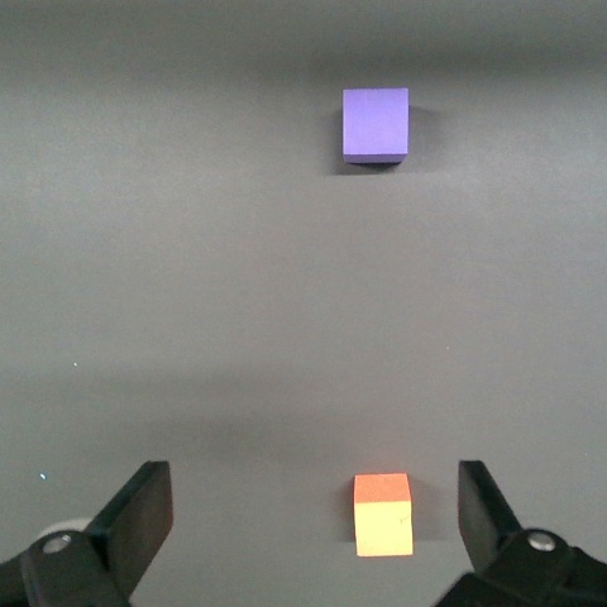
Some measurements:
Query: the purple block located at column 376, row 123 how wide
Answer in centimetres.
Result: 6.3
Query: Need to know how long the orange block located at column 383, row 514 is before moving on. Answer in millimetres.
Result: 86
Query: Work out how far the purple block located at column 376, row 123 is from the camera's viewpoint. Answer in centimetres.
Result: 45.8
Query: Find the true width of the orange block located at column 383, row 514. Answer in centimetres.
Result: 6.1
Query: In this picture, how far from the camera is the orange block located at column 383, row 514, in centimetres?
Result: 51.0
